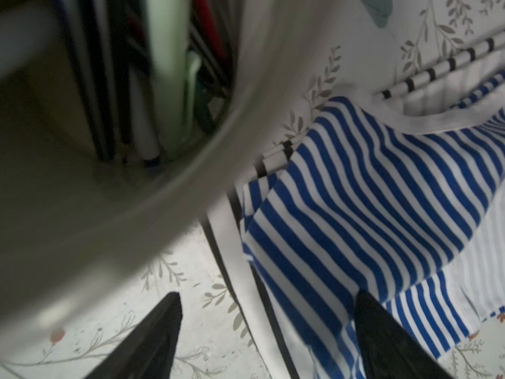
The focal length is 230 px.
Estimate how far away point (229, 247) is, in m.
0.138
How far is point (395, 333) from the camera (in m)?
0.071
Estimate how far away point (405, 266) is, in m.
0.118
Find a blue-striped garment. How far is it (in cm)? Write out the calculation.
Location: (373, 208)
Endpoints: (317, 118), (473, 232)
Span in pixels = √((473 - 317)² + (232 - 118)²) = 193 px
Physical span ≈ 11.1 cm
Distance = focal length × physical span / span in pixels = 230 × 11.1 / 193 = 13.2 cm
